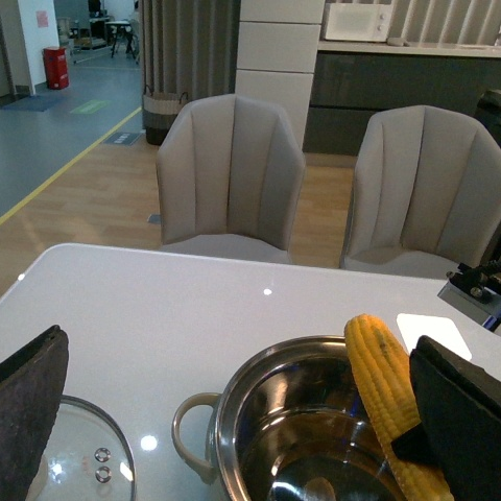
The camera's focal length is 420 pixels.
offset from gripper axis to the lid at (88, 458):
left by 13 centimeters, down by 35 centimeters
claw alignment to the pot at (291, 435):
right by 8 centimeters, down by 29 centimeters
axial distance tip to the pot at (291, 435):
19 centimeters
the lid at (88, 458) forward distance from tips along the approach axis:
21 centimeters
